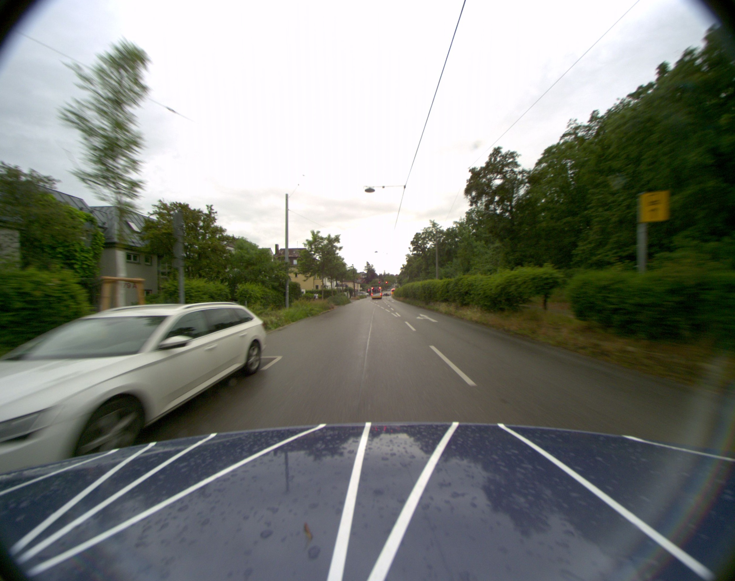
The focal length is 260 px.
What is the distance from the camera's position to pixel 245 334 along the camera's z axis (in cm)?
513

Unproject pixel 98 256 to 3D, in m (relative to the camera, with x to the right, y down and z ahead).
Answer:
(-18.64, -2.56, 17.78)

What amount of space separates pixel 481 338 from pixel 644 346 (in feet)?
13.3

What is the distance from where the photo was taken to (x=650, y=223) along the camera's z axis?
5.47m

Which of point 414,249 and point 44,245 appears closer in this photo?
point 44,245

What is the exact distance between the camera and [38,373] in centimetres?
267

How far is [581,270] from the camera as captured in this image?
14.5m

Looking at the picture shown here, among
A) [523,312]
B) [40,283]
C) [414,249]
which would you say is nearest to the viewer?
[40,283]

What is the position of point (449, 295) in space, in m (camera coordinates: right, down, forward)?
(5.62, 0.13, 18.14)

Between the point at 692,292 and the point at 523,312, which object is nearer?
the point at 692,292

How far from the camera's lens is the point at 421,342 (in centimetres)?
845

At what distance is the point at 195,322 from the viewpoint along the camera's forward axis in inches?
157

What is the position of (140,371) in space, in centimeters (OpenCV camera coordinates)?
(-250, 85, 283)

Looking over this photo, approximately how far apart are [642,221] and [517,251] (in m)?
13.9

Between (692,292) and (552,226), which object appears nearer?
(692,292)

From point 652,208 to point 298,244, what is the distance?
2646 inches

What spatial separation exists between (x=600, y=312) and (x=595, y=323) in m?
0.37

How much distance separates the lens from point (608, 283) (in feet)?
19.7

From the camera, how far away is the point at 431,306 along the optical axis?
24.1 meters

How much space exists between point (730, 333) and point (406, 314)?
1491 cm

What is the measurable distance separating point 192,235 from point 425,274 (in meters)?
46.6

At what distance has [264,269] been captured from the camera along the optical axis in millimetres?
21731

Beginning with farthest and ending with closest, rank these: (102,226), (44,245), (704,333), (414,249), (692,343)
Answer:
1. (414,249)
2. (102,226)
3. (44,245)
4. (692,343)
5. (704,333)
